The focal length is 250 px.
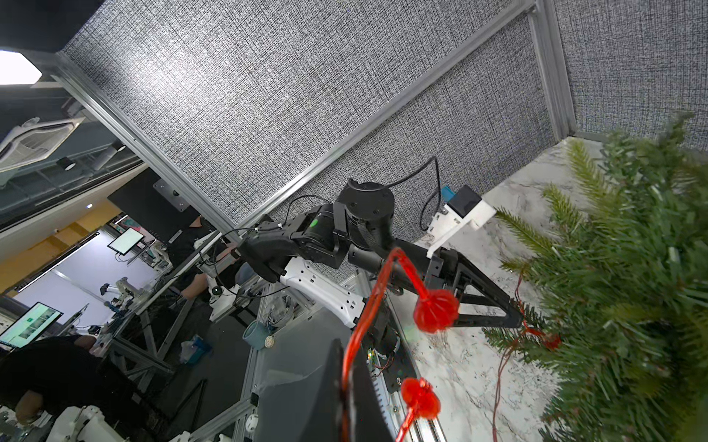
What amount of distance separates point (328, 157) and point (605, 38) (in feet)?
2.341

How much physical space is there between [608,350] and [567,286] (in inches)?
2.16

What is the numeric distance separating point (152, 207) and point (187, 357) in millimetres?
3161

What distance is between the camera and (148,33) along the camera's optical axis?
0.592 metres

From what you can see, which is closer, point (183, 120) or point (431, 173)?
point (183, 120)

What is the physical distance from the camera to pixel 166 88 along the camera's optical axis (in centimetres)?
64.2

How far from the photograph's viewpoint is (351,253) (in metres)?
0.348

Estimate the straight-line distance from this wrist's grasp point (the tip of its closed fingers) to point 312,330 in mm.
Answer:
831

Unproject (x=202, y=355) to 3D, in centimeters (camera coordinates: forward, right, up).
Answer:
(305.0, -175.6, -162.7)

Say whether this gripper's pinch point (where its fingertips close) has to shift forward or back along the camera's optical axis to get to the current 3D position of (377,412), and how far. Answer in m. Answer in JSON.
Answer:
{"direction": "back", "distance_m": 0.033}

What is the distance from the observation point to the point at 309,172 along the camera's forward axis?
753 millimetres

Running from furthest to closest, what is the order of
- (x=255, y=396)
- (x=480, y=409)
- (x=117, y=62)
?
(x=255, y=396) > (x=117, y=62) > (x=480, y=409)

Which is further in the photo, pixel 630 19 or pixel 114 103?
pixel 114 103

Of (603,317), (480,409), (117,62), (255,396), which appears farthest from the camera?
(255,396)

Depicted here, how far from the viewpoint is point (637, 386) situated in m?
0.206

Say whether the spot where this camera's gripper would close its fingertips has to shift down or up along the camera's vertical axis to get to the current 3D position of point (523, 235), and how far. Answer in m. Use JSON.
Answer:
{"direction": "up", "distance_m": 0.026}

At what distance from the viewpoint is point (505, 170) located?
0.848 meters

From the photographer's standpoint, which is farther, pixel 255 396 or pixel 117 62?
pixel 255 396

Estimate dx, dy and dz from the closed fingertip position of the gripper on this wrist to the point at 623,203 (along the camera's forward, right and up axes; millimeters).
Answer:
(105, 225, 59)

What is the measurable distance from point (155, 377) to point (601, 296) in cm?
408.7

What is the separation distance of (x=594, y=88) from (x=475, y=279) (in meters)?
0.734

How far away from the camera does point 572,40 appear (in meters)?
0.640

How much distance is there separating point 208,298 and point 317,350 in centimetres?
104.5

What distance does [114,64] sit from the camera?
608 millimetres

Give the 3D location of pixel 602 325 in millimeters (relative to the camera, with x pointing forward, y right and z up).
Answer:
(219, 228, -91)

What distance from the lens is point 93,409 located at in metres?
0.717

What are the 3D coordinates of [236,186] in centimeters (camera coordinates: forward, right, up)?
(76.6, -33.5, 8.0)
